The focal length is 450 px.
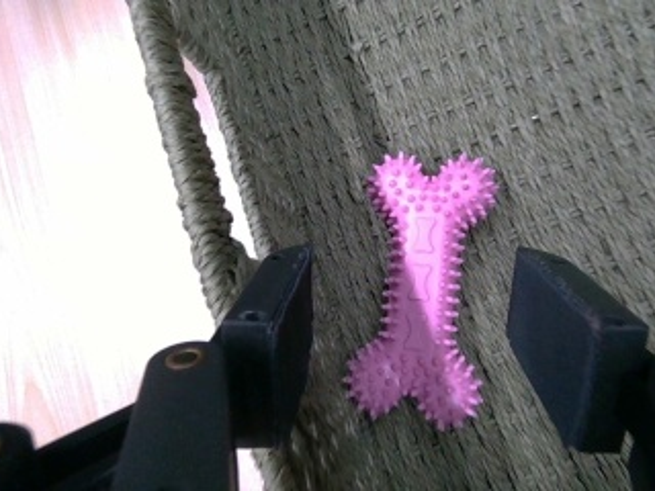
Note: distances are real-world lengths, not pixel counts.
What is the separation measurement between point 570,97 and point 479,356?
13.5 cm

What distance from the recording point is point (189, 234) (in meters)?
0.115

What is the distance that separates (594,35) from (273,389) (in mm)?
235

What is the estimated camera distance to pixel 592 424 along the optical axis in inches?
2.74

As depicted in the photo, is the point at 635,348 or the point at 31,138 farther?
the point at 31,138

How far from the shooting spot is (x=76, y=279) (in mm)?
266

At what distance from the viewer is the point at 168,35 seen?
137 mm

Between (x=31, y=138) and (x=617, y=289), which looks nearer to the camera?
(x=617, y=289)

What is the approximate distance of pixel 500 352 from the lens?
20.0 centimetres

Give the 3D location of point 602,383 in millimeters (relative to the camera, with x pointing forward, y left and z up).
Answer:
(67, -44, -22)

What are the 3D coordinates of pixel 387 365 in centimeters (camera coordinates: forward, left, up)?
(18.6, -2.6, -5.1)

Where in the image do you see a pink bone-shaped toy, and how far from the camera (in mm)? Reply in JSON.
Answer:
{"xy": [422, 287], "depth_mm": 185}

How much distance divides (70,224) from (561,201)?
270 mm

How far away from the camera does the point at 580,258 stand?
0.197 metres

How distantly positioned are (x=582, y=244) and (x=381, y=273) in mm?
96

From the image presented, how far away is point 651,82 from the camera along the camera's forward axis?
20.0 centimetres

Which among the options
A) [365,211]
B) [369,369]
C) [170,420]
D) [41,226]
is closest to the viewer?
[170,420]

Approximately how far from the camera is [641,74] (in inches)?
7.93
